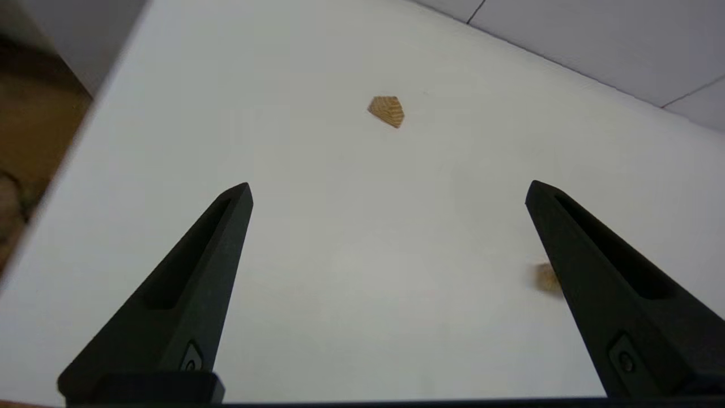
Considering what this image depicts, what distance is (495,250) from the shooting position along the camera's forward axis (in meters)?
0.48

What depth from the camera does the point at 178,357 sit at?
69 millimetres

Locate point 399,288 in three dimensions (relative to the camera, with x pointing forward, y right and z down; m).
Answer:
(0.431, 0.036, 0.093)

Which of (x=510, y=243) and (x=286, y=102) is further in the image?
(x=510, y=243)

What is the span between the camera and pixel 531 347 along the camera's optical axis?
0.46m

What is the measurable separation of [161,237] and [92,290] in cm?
7.5

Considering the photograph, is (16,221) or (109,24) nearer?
(109,24)

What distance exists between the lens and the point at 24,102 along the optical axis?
102.4 cm

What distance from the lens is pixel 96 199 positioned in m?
0.36

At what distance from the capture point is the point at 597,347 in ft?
0.28

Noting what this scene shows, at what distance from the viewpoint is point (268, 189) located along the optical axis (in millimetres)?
415

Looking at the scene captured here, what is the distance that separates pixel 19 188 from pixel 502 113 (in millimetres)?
1217

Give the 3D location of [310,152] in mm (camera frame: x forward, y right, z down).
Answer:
(442, -70, -68)

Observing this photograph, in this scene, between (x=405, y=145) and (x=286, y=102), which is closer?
(x=286, y=102)

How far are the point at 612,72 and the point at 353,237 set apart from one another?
535 millimetres

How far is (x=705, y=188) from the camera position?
0.64 metres

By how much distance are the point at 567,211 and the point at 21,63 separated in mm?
1470
